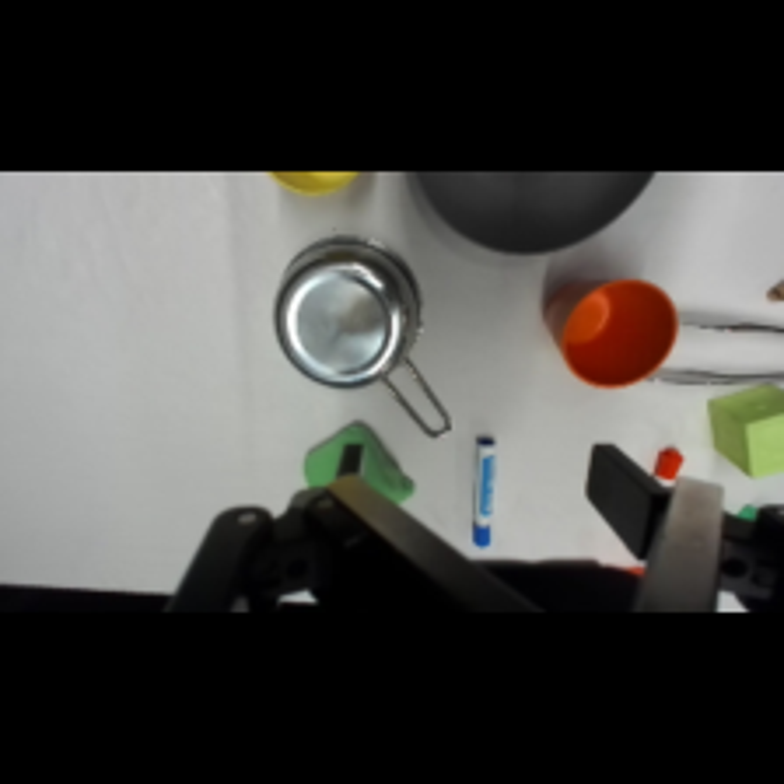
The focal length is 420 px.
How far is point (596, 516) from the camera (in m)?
0.452
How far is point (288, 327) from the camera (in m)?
0.328
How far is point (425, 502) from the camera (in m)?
0.452
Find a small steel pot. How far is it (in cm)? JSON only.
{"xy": [348, 313], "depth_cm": 32.4}
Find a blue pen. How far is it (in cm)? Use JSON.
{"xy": [484, 449], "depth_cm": 40.7}
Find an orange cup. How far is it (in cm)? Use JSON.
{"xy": [610, 337], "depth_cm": 35.6}
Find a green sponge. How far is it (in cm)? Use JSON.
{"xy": [379, 470], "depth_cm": 39.9}
